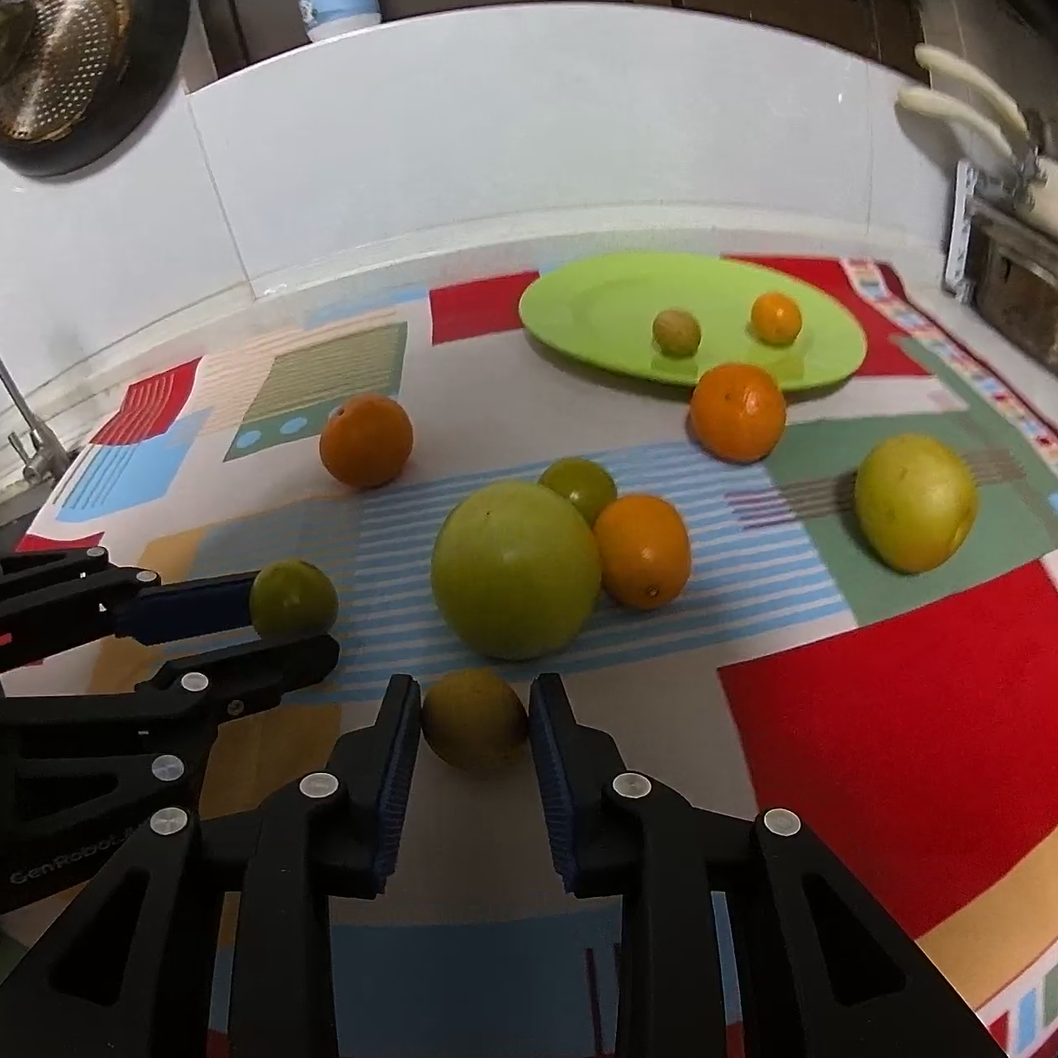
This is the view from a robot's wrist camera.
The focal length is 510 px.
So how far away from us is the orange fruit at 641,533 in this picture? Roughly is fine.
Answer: Around 14 cm.
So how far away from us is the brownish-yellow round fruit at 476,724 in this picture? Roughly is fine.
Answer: Around 11 cm.
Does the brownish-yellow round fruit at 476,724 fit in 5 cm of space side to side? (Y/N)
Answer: Y.
